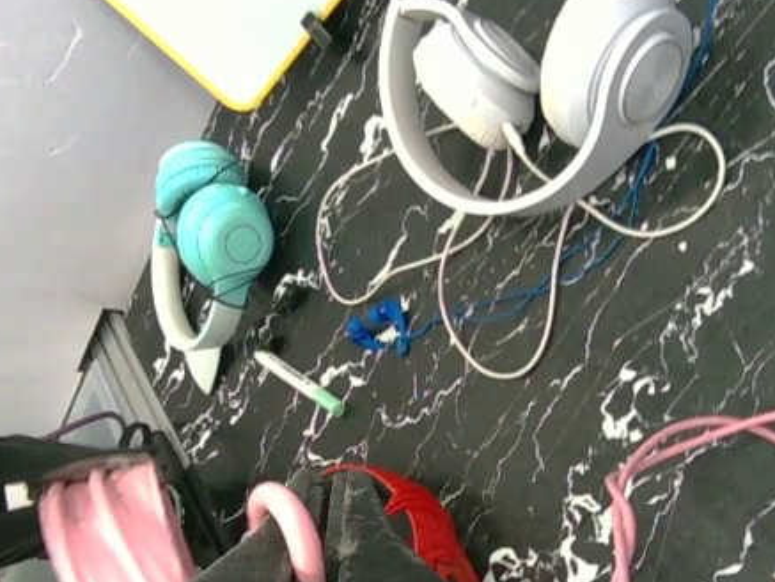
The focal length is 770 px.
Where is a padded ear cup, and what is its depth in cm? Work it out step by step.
Position in the image: (465, 68)
Opposite edges: (431, 29), (527, 126)
Apparent size = √((527 - 431)² + (126 - 29)²) = 136 px
Real size ≈ 8.3 cm
Depth = focal length · real size / apparent size = 770 · 8.3 / 136 = 47.0 cm
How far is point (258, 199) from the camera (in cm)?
66.1
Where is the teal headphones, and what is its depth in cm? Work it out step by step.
Position in the image: (215, 231)
Opposite edges: (206, 347), (219, 146)
Apparent size = √((219 - 206)² + (347 - 146)²) = 201 px
Real size ≈ 18.2 cm
Depth = focal length · real size / apparent size = 770 · 18.2 / 201 = 69.7 cm
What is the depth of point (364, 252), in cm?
59.9
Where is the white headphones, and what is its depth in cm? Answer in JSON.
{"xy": [610, 71], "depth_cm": 37.3}
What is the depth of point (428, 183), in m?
0.492
